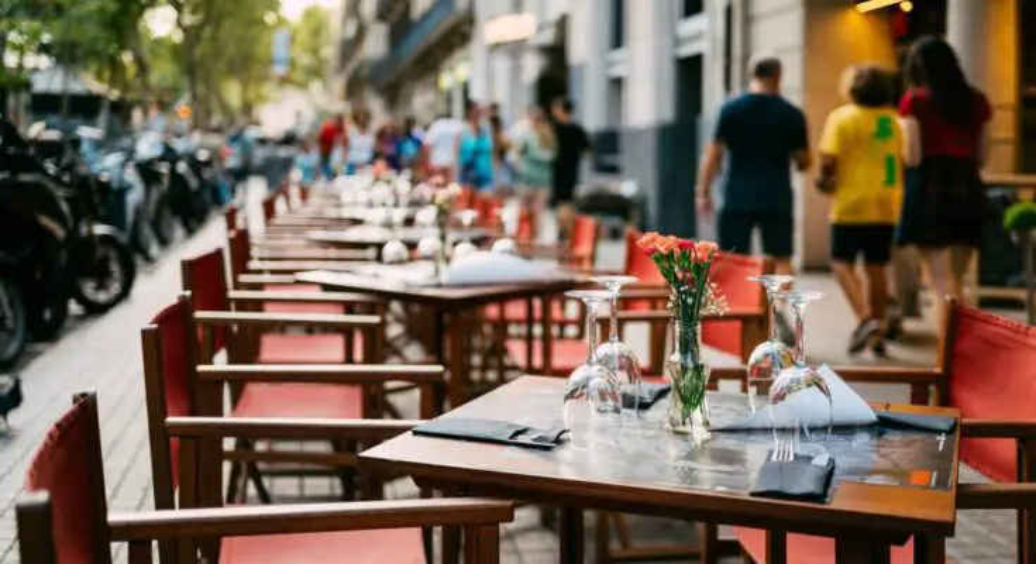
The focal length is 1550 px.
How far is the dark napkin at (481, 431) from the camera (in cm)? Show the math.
Edges: (416, 425), (565, 439)
Physical span ≈ 32.2 cm
Apparent span = √((565 - 416)² + (439 - 425)²) = 150 px
Distance = focal length · physical span / apparent span = 1550 · 32.2 / 150 = 332.7 cm
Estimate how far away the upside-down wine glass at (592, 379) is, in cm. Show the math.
Edges: (592, 290), (592, 441)
Physical span ≈ 33.0 cm
Apparent span = 441 - 290 = 151 px
Distance = focal length · physical span / apparent span = 1550 · 33.0 / 151 = 338.7 cm
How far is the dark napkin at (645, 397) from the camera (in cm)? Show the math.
Edges: (621, 395), (670, 390)
Physical span ≈ 12.1 cm
Apparent span = √((670 - 621)² + (395 - 390)²) = 49 px
Distance = focal length · physical span / apparent span = 1550 · 12.1 / 49 = 382.8 cm
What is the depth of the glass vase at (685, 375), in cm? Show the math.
Edges: (698, 322), (697, 443)
Physical span ≈ 26.4 cm
Apparent span = √((698 - 697)² + (443 - 322)²) = 121 px
Distance = focal length · physical span / apparent span = 1550 · 26.4 / 121 = 338.2 cm
